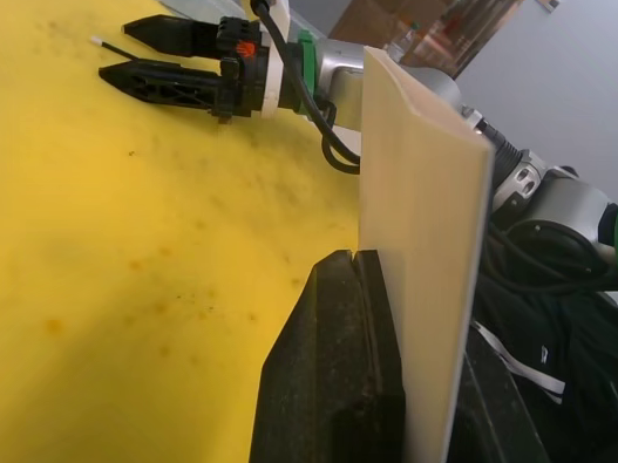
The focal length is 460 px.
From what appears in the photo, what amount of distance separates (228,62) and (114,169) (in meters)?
0.106

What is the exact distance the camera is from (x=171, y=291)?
0.223 metres

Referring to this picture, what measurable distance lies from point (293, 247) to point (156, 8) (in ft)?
0.932

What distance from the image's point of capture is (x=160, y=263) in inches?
9.08

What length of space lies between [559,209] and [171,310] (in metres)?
0.284

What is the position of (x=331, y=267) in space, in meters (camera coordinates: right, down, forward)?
(0.004, 0.006, 0.080)

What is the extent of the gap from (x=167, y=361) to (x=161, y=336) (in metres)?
0.012

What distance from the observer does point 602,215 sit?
0.330 m

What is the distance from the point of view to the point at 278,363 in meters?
0.064

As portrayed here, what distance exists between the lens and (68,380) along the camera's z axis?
17.2 cm

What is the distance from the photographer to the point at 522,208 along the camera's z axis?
356 millimetres

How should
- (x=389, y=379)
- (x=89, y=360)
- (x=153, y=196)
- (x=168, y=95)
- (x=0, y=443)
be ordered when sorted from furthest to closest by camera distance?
(x=168, y=95), (x=153, y=196), (x=89, y=360), (x=0, y=443), (x=389, y=379)

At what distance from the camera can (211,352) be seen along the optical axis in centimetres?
21.4

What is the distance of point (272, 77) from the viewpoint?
1.037ft

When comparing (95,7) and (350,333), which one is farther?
(95,7)

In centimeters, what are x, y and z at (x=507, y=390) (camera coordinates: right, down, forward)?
(2.7, 2.2, 6.2)

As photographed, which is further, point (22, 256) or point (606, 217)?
point (606, 217)

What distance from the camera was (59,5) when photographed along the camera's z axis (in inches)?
13.38

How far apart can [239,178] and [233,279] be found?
3.53 inches

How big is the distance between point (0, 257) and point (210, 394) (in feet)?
0.331

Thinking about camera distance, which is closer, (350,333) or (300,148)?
(350,333)

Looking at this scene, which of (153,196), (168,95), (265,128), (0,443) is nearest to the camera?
(0,443)

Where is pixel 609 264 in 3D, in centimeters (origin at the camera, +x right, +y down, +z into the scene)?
(21.1, 2.3, 31.8)
